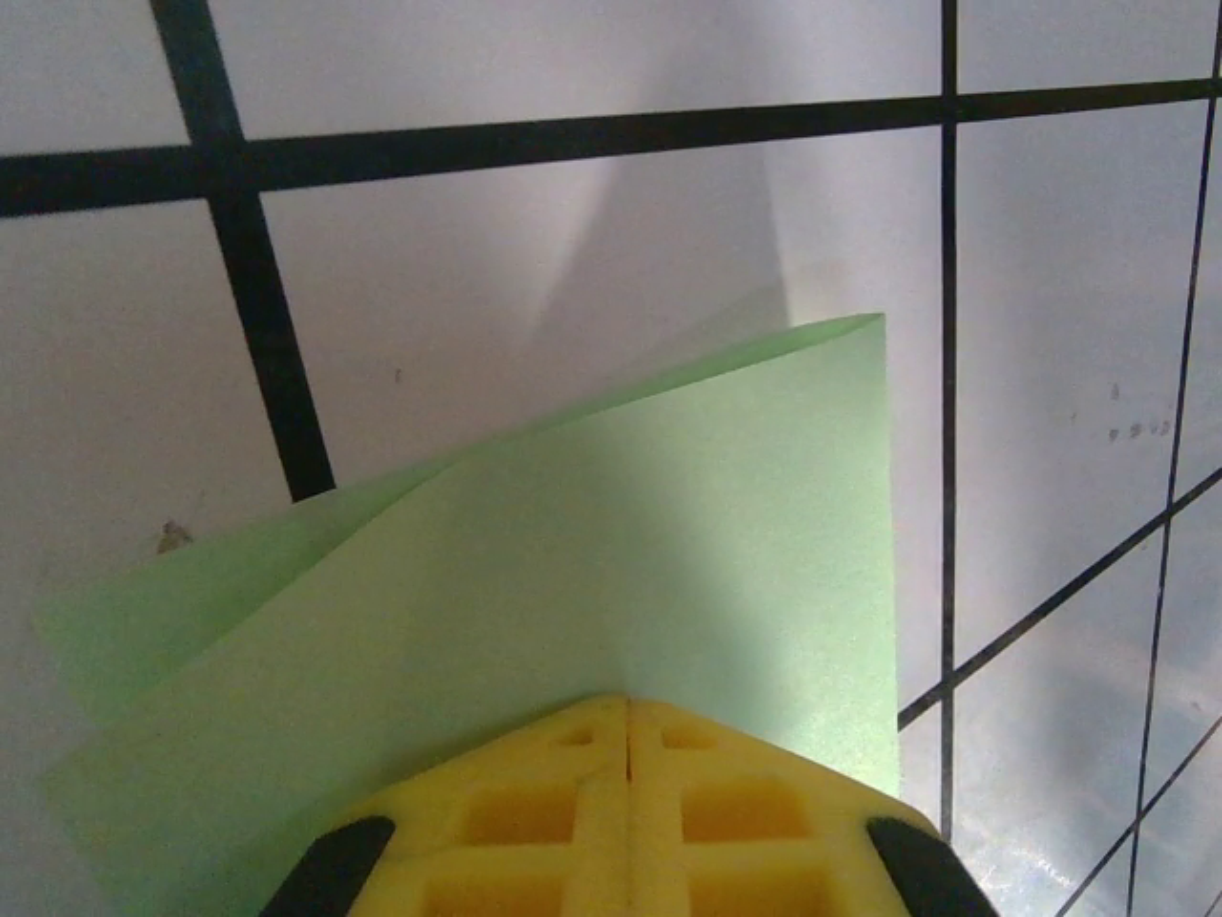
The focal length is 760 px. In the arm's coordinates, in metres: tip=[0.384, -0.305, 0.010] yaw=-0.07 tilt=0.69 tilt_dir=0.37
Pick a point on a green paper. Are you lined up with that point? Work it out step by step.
Green paper: pixel (680, 545)
Where the gripper would land if lowered straight down: (613, 734)
Offset right in the picture ≈ 0.007 m
Offset up in the picture ≈ 0.024 m
Picture right, in the arm's axes = (cos(yaw), sin(yaw)) = (cos(-0.07), sin(-0.07)) = (0.998, -0.070)
Picture up, in the arm's axes = (-sin(yaw), cos(yaw)) = (0.070, 0.998)
Move = offset right · picture right + offset up · picture up = 0.007 · (0.998, -0.070) + 0.024 · (0.070, 0.998) = (0.009, 0.023) m
Goal = tip + move = (0.384, -0.305) + (0.009, 0.023) = (0.393, -0.282) m
Length of the move = √(0.009² + 0.023²) = 0.025 m
Lined up (within 0.02 m)? 0.025 ≥ 0.02, so no
